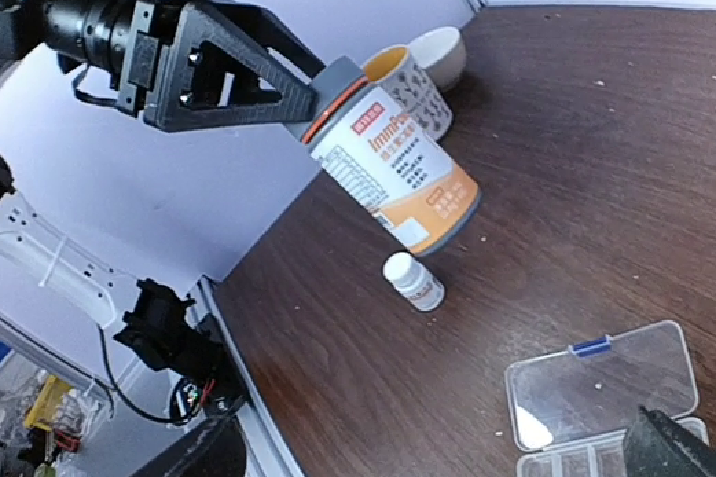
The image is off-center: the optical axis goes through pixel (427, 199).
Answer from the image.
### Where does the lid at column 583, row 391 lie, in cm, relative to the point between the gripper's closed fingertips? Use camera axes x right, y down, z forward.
11.0, 8.3, 20.9

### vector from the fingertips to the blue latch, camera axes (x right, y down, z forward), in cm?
10.7, 5.1, 21.0

